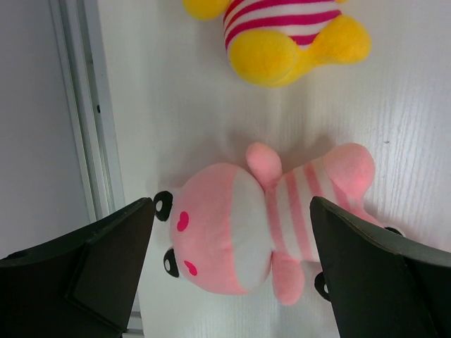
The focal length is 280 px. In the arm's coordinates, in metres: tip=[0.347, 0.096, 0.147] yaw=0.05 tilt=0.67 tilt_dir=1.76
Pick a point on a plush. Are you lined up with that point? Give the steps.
Plush: pixel (240, 223)
Where the gripper would land if lowered straight down: (243, 171)
Gap right in the picture ≈ 0.000 m
Gap up in the picture ≈ -0.035 m
Picture right, in the arm's axes = (cos(yaw), sin(yaw)) = (cos(0.05), sin(0.05)) = (0.999, 0.050)
Picture up, in the arm's axes = (-sin(yaw), cos(yaw)) = (-0.050, 0.999)
Move = gap right · picture right + gap up · picture up = 0.000 · (0.999, 0.050) + (-0.035) · (-0.050, 0.999) = (0.002, -0.035) m
Target = tip + move = (0.347, 0.096) + (0.002, -0.035) = (0.349, 0.061) m
Length of the move = √(0.002² + (-0.035)²) = 0.035 m
Lined up (within 0.02 m)? 0.035 ≥ 0.02, so no
